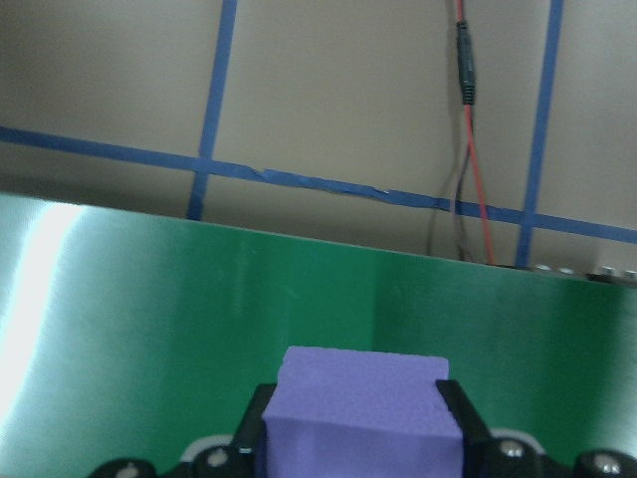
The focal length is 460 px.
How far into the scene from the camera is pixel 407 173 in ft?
1.095

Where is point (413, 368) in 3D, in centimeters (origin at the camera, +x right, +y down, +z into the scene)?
(3.1, 4.4, 15.6)

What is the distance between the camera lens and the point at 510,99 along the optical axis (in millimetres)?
347

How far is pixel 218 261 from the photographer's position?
25.1 cm

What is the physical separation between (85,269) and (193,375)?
0.267ft

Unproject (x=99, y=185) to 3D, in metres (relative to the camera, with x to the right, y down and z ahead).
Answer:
(-0.153, -0.036, 0.316)

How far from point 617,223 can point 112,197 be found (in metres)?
0.375

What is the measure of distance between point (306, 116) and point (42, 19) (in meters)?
0.192

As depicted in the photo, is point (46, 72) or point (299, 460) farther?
point (46, 72)

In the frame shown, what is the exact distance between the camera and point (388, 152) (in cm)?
33.2

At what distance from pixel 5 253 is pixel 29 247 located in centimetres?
1.3

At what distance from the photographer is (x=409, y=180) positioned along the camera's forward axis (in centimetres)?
33.4

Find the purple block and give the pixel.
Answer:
(358, 399)

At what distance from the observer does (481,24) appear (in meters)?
0.345

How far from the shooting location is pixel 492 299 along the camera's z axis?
264mm

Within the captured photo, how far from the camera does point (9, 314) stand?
9.56 inches

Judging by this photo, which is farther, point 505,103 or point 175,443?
point 505,103

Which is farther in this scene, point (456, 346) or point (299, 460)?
point (456, 346)
